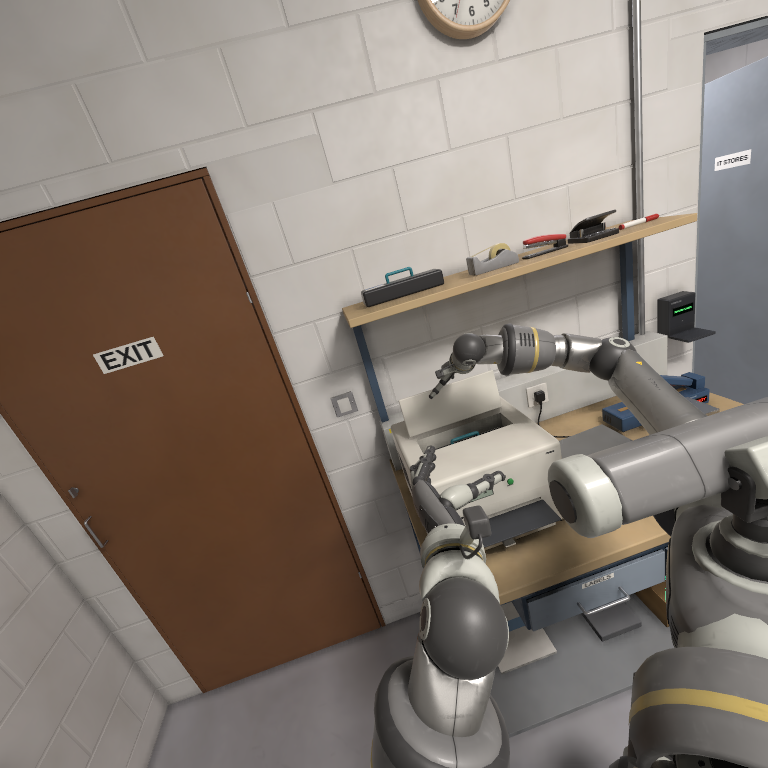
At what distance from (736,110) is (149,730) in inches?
165.52

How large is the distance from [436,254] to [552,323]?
1.820 ft

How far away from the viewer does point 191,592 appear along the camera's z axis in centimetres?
157.2

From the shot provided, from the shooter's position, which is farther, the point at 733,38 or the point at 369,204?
the point at 733,38

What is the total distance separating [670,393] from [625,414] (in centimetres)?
70.6

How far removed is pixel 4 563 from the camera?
126.0cm

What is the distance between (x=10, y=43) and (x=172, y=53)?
1.272 ft

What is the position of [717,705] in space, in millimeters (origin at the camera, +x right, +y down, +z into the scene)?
(252, 243, 280)

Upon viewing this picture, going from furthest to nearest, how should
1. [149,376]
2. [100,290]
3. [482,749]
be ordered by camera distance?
[149,376]
[100,290]
[482,749]

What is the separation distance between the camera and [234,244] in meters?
1.187

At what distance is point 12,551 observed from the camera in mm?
1296

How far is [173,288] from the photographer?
1.192 metres

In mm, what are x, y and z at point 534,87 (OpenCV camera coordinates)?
(485, -955, 1197)

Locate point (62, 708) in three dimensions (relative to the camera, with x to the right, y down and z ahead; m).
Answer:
(-1.120, 1.130, 1.294)

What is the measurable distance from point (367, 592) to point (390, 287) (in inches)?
56.13

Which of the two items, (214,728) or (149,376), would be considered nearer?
(149,376)

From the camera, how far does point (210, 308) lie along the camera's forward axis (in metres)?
1.230

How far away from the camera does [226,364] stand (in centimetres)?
129.6

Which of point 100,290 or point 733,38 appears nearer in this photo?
point 100,290

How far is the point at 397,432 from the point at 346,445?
374 mm

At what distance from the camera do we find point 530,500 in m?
0.982

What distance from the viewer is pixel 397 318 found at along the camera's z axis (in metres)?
1.361

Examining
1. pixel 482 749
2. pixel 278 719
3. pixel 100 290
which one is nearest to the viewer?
pixel 482 749
